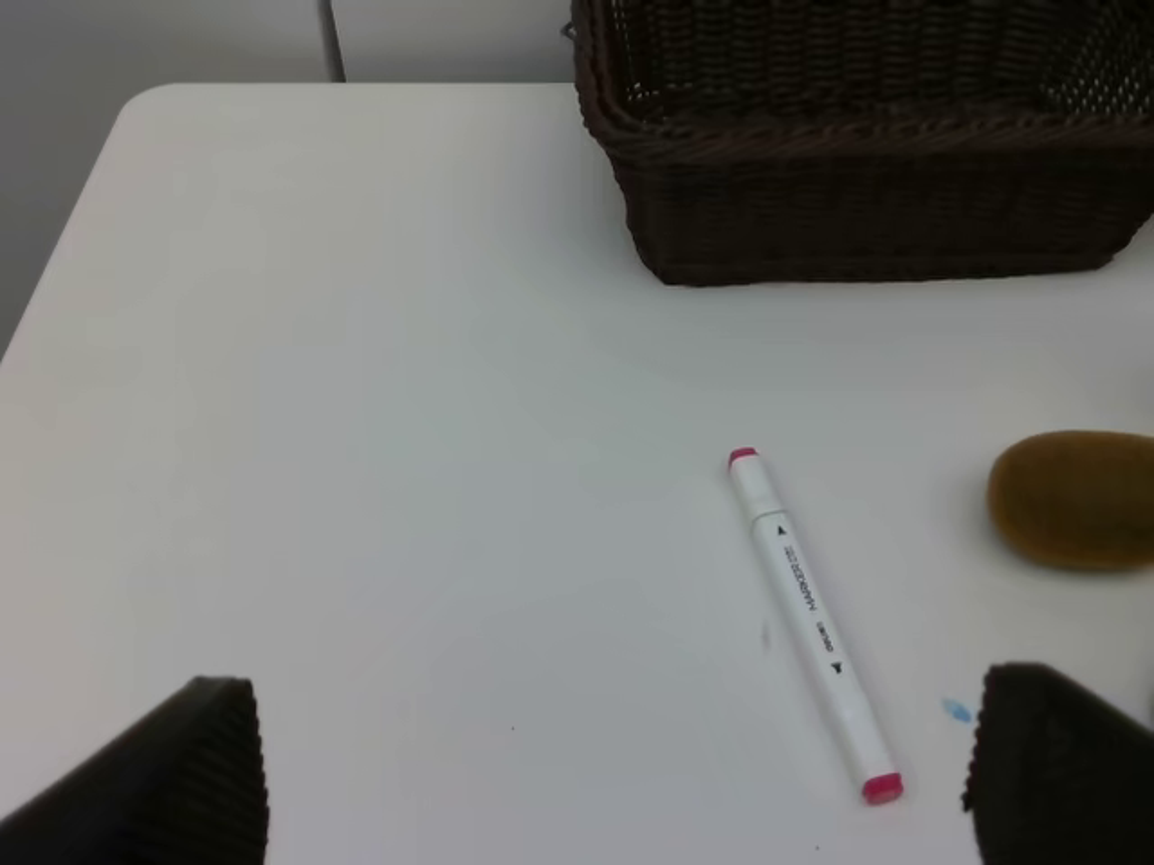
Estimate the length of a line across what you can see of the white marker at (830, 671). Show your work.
Physical size ≈ 15.4 cm
Endpoints: (735, 451), (888, 803)
Apparent size = √((888 − 735)² + (803 − 451)²) = 384 px
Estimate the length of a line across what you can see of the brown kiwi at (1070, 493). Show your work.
Physical size ≈ 5.8 cm
Endpoints: (1070, 431), (1070, 570)
Apparent size = 570 − 431 = 139 px
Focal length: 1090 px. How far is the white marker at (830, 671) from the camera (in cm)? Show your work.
Distance = focal length × physical size / apparent size = 1090 × 15.4 / 384 = 43.7 cm
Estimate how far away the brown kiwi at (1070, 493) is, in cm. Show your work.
Distance = focal length × physical size / apparent size = 1090 × 5.8 / 139 = 45.5 cm
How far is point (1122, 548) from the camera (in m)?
0.420
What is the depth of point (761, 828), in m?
0.367
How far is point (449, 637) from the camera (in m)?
0.417
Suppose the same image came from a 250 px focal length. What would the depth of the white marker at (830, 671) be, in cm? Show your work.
Distance = focal length × physical size / apparent size = 250 × 15.4 / 384 = 10.0 cm
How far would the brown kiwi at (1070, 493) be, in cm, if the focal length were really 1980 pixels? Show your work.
Distance = focal length × physical size / apparent size = 1980 × 5.8 / 139 = 82.6 cm
